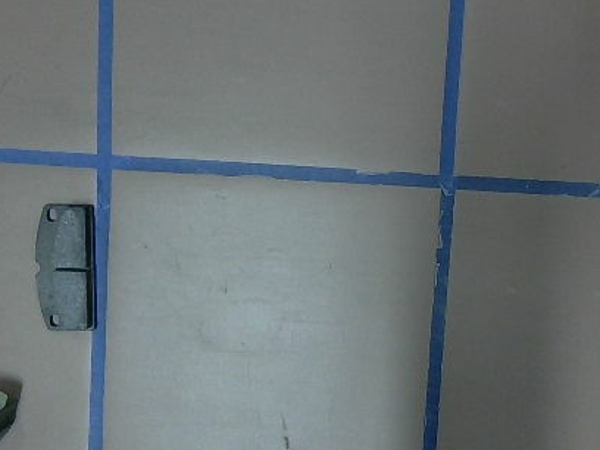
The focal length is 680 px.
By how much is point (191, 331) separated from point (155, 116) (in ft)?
0.502

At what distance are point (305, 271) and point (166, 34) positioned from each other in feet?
0.619

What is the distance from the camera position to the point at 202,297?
0.492 metres

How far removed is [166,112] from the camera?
48.3 centimetres

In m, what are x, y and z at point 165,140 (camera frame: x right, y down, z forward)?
(-0.093, -0.059, 0.485)

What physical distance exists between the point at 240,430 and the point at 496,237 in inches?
9.03

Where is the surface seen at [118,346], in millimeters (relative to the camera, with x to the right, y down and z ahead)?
(-129, 87, 501)

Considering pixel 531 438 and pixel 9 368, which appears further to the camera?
pixel 9 368

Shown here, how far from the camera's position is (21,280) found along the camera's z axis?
0.504 metres

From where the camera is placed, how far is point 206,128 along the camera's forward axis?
0.481m

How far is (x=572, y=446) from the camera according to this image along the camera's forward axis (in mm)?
474

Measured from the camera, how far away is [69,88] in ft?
1.604

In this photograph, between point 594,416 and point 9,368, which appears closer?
point 594,416

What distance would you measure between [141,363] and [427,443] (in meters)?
0.213

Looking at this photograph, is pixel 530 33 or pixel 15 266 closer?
pixel 530 33

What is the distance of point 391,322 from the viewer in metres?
0.480

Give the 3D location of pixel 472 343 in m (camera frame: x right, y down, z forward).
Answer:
(0.122, 0.084, 0.475)

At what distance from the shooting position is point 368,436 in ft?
1.602

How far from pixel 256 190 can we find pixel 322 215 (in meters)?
0.049

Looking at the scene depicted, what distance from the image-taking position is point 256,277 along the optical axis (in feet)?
1.597

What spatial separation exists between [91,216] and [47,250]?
0.125ft
